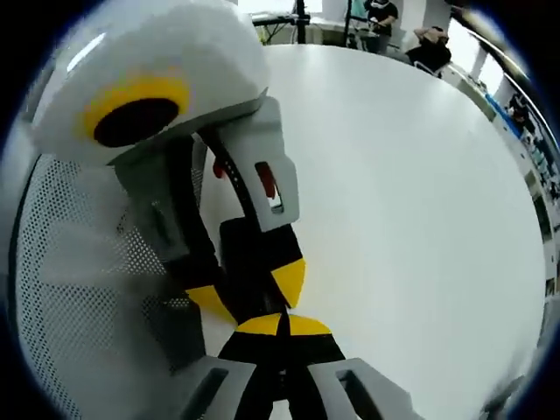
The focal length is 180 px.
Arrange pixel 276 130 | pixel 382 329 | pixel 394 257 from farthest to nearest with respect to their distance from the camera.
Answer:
pixel 394 257
pixel 382 329
pixel 276 130

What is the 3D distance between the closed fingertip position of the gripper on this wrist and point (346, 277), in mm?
47

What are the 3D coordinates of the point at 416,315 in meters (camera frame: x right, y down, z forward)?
(0.128, 0.087, 0.126)

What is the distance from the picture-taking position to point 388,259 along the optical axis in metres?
0.147

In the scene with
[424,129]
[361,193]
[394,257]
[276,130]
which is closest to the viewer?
[276,130]

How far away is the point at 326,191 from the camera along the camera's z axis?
0.570 feet

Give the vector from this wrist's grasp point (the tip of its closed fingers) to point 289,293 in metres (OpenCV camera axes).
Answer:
(-0.006, -0.010, -0.013)

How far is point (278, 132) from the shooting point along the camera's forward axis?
0.251ft

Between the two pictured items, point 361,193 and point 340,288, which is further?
point 361,193

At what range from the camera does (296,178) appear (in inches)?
3.45

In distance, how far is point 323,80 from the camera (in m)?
0.266

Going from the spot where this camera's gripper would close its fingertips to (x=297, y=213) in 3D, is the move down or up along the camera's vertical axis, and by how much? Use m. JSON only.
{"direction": "up", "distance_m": 0.061}

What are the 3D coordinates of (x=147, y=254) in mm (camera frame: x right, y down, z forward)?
(-139, 31, 153)

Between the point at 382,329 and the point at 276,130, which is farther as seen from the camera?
the point at 382,329

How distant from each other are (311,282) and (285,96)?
268 mm

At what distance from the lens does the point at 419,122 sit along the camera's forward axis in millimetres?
223

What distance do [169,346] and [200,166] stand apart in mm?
199

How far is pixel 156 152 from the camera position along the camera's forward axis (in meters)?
0.063

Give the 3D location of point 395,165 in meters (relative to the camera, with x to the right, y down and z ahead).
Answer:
(0.137, -0.071, 0.185)

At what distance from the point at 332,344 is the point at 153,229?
0.103 meters

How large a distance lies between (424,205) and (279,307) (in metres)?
0.190

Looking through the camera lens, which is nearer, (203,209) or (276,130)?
(276,130)

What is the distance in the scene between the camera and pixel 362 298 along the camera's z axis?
0.137 meters

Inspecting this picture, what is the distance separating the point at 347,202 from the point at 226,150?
0.426ft

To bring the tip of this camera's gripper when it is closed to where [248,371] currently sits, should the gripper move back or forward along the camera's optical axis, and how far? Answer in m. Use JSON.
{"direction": "back", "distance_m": 0.078}

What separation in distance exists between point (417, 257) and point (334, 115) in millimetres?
208

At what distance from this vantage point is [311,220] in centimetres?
16.4
